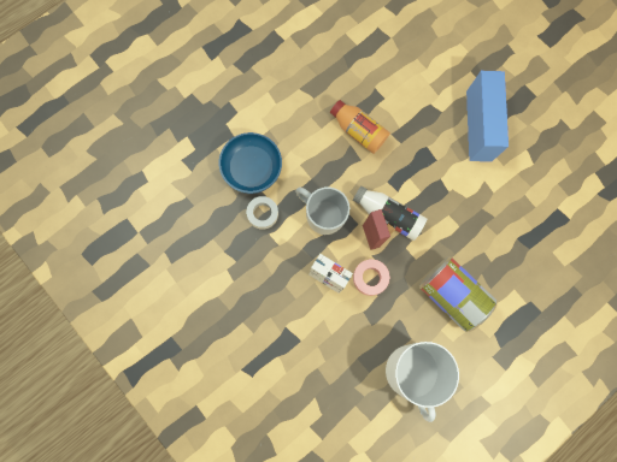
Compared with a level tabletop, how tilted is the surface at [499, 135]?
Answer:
0°.
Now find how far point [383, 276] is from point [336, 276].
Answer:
11.5 cm.
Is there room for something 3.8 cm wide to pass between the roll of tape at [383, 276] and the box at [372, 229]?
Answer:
No.
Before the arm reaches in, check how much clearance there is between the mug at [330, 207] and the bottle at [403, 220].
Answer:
2.0 cm.
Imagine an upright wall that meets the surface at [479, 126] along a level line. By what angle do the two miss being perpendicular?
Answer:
88°.
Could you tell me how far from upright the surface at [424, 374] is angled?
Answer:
90°.
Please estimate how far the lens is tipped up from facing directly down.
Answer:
12°.
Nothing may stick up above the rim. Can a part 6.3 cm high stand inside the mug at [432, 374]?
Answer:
Yes.
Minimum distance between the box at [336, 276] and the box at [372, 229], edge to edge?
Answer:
6.7 cm.
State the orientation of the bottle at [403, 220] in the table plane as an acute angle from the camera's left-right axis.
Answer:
30°.
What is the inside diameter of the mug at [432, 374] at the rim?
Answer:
9.2 cm.
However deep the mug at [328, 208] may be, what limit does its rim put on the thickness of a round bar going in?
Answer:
6.6 cm.
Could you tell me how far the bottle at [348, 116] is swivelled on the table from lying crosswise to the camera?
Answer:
40°.
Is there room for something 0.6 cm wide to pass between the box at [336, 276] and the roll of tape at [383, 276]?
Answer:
Yes.
